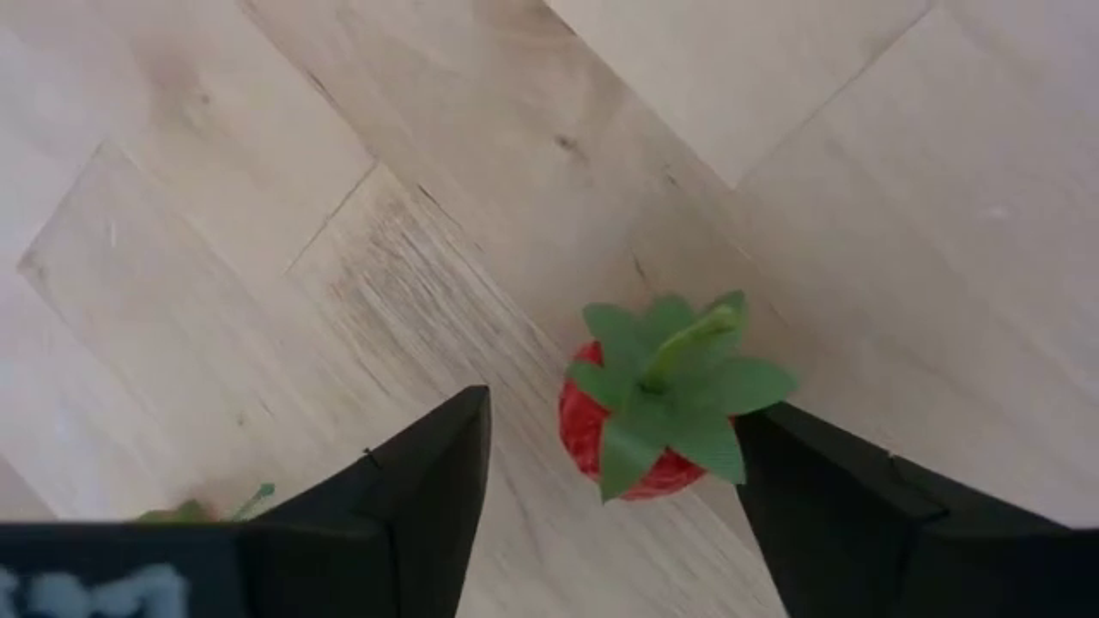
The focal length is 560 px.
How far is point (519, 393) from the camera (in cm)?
12.5
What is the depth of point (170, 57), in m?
0.13
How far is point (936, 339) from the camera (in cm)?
10.7
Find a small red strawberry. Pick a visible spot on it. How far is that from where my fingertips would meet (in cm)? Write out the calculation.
Where the fingertips would meet: pixel (605, 405), depth ≈ 10.9 cm
Small red strawberry: pixel (661, 385), depth ≈ 9.2 cm
Ahead = object depth − fingertip depth = 9.2 − 10.9 = -1.7 cm
Right of the fingertips ≈ 0.8 cm
Down from the fingertips ≈ -0.6 cm
Straight-line distance = √(ahead² + right² + down²) = √((-1.7)² + 0.8² + (-0.6)²) = 2.0 cm
